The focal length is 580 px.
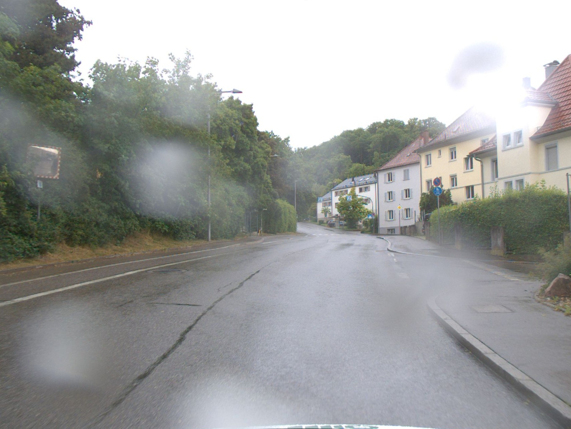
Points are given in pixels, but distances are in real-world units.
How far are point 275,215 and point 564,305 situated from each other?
61.0 metres

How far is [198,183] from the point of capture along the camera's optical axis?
2957 cm

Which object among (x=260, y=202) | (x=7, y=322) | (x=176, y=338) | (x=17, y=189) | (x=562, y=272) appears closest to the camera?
(x=176, y=338)

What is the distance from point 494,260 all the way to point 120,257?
13822mm

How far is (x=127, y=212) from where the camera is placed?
75.1 ft

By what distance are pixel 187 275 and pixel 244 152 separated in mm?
29473

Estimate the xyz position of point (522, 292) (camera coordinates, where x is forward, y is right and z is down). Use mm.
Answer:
(10774, 4486, 1410)

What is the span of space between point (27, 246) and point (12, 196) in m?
1.41

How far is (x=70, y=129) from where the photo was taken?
20.4 meters

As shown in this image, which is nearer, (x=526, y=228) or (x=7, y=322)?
(x=7, y=322)

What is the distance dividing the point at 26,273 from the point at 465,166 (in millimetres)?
50512

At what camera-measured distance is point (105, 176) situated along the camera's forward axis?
2133 centimetres

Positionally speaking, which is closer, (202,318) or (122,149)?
(202,318)

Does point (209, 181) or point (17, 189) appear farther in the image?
point (209, 181)

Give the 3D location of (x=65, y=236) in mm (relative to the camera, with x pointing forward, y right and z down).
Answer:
(19510, -7355, 686)

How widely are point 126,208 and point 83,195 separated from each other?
2.44 m

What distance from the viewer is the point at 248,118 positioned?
4450cm

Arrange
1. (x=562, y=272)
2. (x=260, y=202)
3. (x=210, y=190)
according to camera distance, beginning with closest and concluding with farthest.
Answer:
(x=562, y=272) → (x=210, y=190) → (x=260, y=202)

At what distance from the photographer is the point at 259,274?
1483cm

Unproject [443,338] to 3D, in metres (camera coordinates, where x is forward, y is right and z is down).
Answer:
(7.28, 2.01, 1.50)

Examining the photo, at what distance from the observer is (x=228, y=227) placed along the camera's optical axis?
3612cm

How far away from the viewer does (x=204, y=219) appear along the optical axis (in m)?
32.7

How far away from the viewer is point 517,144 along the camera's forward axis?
33.5 m
